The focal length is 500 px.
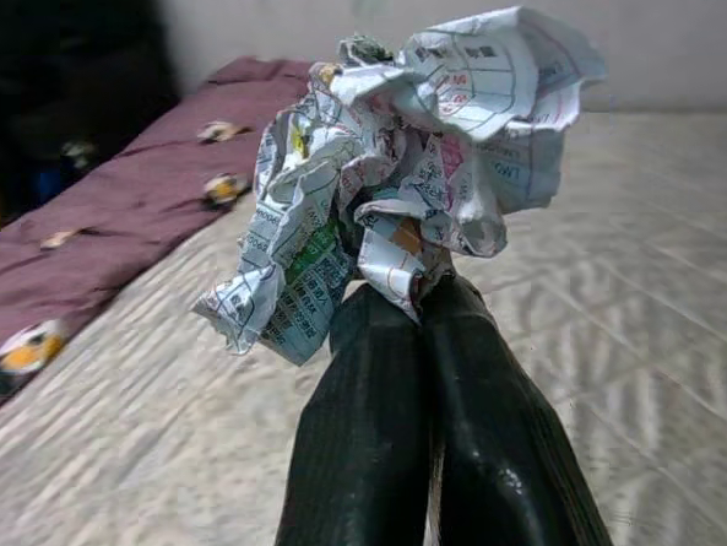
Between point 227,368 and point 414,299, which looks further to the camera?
point 227,368

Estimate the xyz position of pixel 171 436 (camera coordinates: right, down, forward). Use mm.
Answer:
(-207, 176, 542)

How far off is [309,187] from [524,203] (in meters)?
0.039

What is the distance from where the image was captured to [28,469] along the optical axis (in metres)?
0.541

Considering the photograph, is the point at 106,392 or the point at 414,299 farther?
the point at 106,392

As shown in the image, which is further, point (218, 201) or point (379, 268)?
point (218, 201)

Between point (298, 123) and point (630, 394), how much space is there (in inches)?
19.89

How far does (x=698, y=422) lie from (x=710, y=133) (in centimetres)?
67.8

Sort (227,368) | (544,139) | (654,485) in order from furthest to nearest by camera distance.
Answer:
(227,368) → (654,485) → (544,139)

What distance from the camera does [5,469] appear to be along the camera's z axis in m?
0.548

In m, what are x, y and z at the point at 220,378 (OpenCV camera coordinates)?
(-0.171, 0.126, 0.600)

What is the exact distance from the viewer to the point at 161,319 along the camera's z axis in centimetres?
71.9

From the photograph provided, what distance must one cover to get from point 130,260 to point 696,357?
0.796m

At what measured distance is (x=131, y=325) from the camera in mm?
717

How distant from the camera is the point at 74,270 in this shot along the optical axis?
807mm

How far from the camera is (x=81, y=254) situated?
2.785 ft

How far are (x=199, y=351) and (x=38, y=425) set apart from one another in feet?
0.629

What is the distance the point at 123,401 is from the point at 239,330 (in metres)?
0.588

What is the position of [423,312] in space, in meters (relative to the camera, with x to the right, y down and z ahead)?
(0.010, 0.006, 0.081)

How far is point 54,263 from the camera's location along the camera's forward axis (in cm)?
84.1

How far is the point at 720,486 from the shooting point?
41.2 centimetres

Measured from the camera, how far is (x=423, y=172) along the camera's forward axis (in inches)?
3.56

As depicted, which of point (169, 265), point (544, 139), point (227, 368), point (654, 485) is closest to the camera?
point (544, 139)
